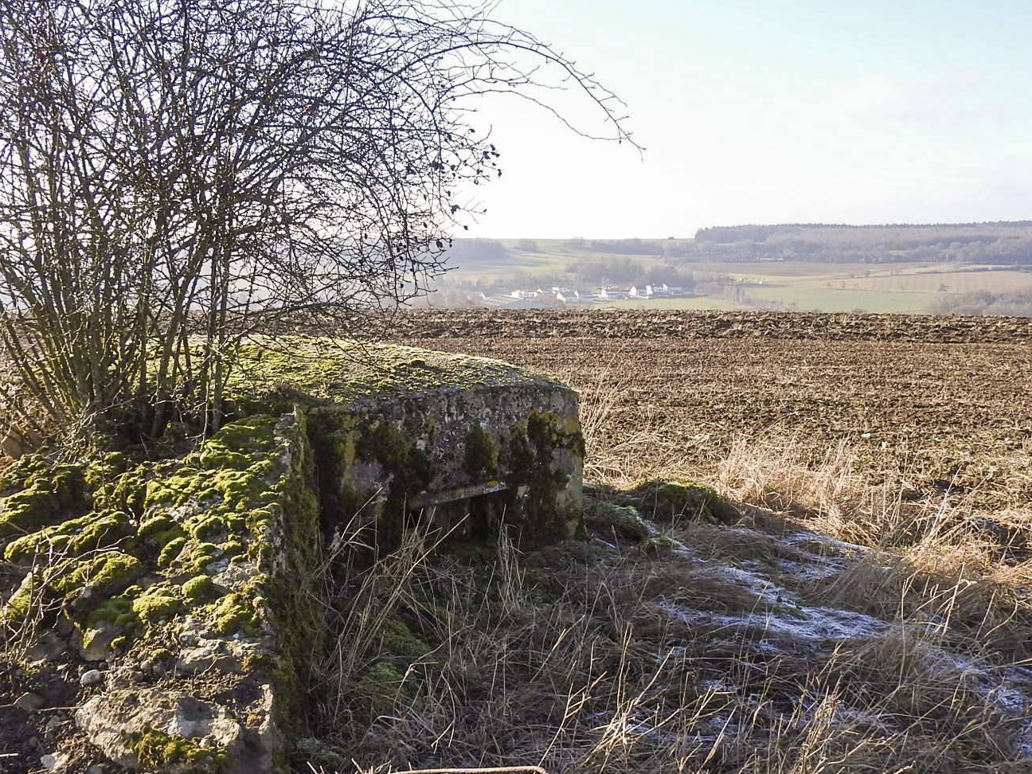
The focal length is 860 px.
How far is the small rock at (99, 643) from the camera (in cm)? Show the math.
Opposite edges: (113, 623), (85, 660)
Actual span ≈ 13.5 cm
Span in pixels = √((113 - 85)² + (660 - 623)²) = 46 px
Depth = focal length · actual span / span in pixels = 860 · 13.5 / 46 = 252.4 cm
